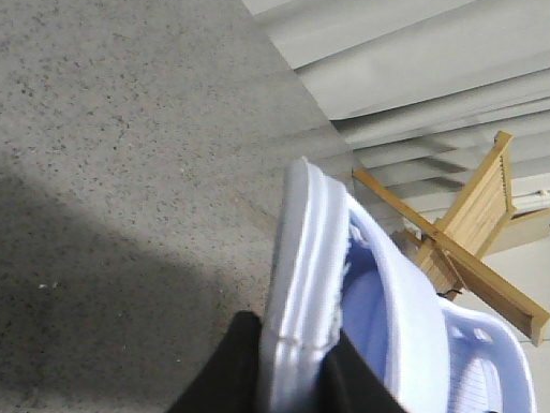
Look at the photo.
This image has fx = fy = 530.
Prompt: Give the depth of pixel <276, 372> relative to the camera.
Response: 9.2 centimeters

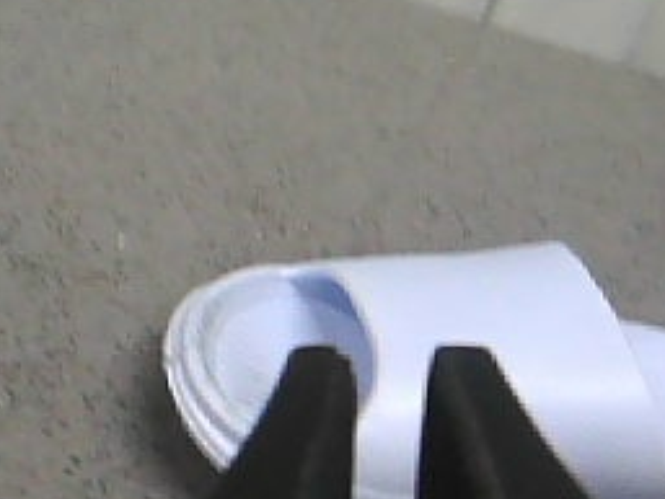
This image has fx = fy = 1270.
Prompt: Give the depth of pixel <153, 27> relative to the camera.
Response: 54.1 centimeters

